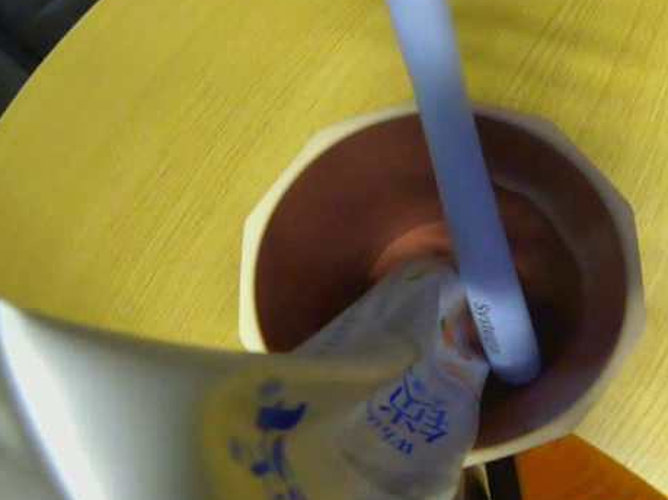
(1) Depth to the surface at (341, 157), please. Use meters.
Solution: It's about 0.098 meters away.
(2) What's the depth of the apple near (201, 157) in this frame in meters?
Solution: The camera can't see the apple from here.
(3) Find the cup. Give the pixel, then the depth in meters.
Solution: (590, 231), 0.083 meters
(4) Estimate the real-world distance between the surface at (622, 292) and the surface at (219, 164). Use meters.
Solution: approx 0.230 meters
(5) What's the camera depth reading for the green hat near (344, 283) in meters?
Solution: I can't find the green hat in this picture.
